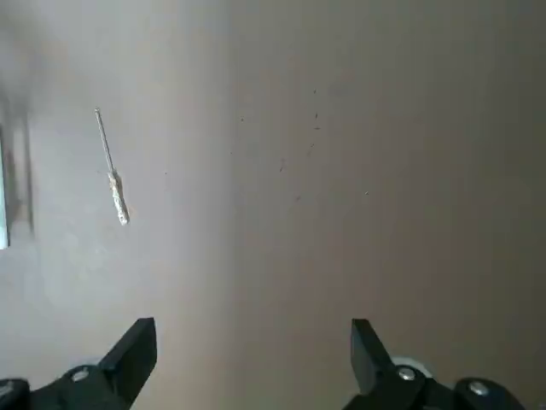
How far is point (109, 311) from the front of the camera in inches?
23.57

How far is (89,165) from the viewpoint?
55.2 cm

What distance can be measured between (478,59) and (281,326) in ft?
1.766

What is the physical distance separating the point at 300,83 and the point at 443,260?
14.84 inches

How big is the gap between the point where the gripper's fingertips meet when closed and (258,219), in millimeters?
403

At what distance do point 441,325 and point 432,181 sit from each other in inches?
10.06

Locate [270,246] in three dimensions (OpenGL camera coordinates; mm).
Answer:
(-7, -68, -565)

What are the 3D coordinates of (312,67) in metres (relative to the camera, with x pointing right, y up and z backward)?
(0.060, 0.216, -0.512)

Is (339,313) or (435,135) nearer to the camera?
(435,135)

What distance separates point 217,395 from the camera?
61.9 centimetres

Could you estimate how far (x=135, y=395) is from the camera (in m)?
0.117

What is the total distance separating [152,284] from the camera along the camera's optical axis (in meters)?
0.585

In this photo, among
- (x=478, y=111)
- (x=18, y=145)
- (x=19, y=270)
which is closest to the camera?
(x=478, y=111)

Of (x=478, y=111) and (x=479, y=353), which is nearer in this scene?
(x=478, y=111)

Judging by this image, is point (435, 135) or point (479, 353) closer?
point (435, 135)

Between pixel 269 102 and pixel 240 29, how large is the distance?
0.119 m

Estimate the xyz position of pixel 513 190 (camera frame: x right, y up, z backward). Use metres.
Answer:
(0.388, 0.027, -0.532)

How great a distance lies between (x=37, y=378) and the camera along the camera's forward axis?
0.629 meters

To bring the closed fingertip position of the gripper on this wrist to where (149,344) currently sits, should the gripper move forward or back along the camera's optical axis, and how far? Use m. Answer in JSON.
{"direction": "back", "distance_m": 0.022}

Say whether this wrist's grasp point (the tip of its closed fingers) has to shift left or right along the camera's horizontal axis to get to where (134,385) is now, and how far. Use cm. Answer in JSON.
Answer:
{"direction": "left", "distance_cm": 4.2}

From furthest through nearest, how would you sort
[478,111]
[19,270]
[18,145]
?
1. [19,270]
2. [18,145]
3. [478,111]

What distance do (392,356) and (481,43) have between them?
0.535 metres

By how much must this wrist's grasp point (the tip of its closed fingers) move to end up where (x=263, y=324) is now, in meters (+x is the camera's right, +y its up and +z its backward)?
(-0.011, -0.156, -0.435)

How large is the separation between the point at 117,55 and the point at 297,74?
0.287 m

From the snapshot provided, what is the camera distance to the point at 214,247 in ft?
1.866

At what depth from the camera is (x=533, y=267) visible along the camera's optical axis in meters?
0.553

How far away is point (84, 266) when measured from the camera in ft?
1.919
